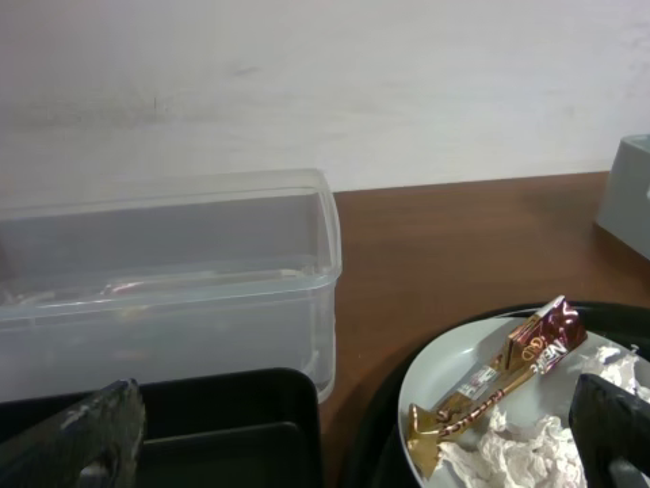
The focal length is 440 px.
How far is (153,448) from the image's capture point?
0.286 meters

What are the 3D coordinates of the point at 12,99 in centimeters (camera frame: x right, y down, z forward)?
(-36.1, -16.8, 53.8)

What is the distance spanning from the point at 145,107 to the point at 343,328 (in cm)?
37.9

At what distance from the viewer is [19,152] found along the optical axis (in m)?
0.568

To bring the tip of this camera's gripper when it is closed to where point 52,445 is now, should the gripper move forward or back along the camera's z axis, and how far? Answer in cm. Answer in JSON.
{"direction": "back", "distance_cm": 2.3}

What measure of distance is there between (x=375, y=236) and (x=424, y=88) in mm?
216

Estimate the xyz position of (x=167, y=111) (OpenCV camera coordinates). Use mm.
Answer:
(-194, -163, 560)

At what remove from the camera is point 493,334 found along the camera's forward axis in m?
0.331

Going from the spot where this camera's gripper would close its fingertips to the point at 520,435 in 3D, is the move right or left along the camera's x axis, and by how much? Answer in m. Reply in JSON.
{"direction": "right", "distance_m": 0.113}

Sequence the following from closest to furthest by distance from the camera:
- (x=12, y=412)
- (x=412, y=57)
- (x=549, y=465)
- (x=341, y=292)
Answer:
(x=549, y=465)
(x=12, y=412)
(x=341, y=292)
(x=412, y=57)

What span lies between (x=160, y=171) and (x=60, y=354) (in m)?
0.362

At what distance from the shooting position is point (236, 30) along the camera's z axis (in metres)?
0.523

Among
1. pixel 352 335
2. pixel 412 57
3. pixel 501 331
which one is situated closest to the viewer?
pixel 501 331

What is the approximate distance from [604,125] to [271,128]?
1.583 ft

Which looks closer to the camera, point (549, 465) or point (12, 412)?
point (549, 465)

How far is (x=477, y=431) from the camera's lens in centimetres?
26.5

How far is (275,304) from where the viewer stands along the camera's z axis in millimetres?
265

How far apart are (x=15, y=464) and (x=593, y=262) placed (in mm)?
497

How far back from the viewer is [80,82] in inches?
21.05

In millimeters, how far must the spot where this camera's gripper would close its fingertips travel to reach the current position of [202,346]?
209

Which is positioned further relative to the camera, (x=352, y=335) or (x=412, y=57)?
(x=412, y=57)

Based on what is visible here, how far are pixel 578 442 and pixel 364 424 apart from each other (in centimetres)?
19.6

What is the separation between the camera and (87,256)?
0.449 meters

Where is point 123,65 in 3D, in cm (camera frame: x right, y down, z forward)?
(-23.3, -20.8, 53.1)

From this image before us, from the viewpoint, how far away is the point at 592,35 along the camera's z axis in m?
0.553

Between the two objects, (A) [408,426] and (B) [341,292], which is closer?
(A) [408,426]

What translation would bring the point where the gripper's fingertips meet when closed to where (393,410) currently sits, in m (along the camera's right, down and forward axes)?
(0.038, 0.075, 0.190)
